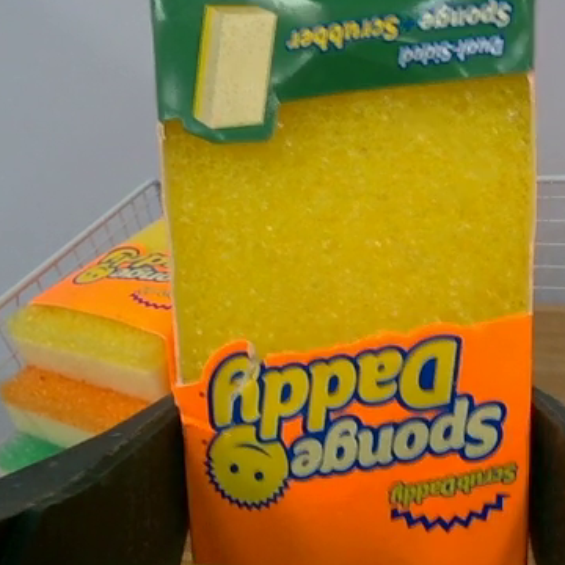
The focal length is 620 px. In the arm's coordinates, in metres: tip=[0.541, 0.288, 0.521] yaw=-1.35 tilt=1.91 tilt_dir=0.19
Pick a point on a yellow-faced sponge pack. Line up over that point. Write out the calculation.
Yellow-faced sponge pack: at (349, 124)
Where the gripper would land: (356, 397)
Error right in the image ≈ 0.006 m
Error up in the image ≈ -0.010 m, after correcting for the viewing angle (in raw pixels, the point is above the landing spot)
Image right, in the arm's axes = (cos(yaw), sin(yaw)) = (cos(-1.35), sin(-1.35)) = (0.219, -0.976)
Image up, in the arm's axes = (-sin(yaw), cos(yaw)) = (0.976, 0.219)
Move = error right × image right + error up × image up = 0.006 × (0.219, -0.976) + (-0.010) × (0.976, 0.219) = (-0.008, -0.008) m
Target = tip + move = (0.541, 0.288) + (-0.008, -0.008) = (0.533, 0.280) m
Length of the move = √((-0.008)² + (-0.008)²) = 0.011 m
Lined up before the move (within 0.02 m)? 0.011 < 0.02, so yes
